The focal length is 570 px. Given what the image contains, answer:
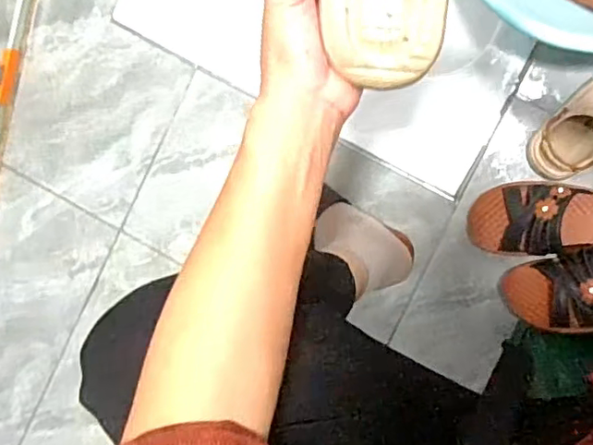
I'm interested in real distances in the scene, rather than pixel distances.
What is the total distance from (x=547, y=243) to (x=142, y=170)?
55.0cm

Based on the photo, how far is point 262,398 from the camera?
0.32 meters

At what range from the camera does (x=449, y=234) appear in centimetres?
72.7

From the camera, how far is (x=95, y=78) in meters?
0.84

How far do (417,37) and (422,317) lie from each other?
51.6 cm

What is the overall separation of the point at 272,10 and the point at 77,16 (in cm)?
64.0

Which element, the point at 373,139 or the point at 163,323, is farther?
the point at 373,139

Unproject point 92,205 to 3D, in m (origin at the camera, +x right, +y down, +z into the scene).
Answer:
(-0.282, -0.032, 0.867)

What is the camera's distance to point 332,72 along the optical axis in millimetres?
316

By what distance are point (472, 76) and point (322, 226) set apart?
273mm

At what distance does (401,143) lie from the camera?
0.73m

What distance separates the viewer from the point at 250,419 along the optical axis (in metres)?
0.32

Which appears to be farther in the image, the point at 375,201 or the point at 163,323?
the point at 375,201

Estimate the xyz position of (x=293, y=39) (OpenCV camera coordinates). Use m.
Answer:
(-0.001, -0.101, 0.304)

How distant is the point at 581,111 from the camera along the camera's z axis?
1.995 ft

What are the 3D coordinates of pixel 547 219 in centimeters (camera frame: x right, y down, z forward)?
(28.9, -0.5, 63.0)

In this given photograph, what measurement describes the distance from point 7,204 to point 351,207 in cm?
51.7

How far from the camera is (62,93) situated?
0.86 m

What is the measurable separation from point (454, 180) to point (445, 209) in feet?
0.13

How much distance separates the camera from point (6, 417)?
37.56 inches
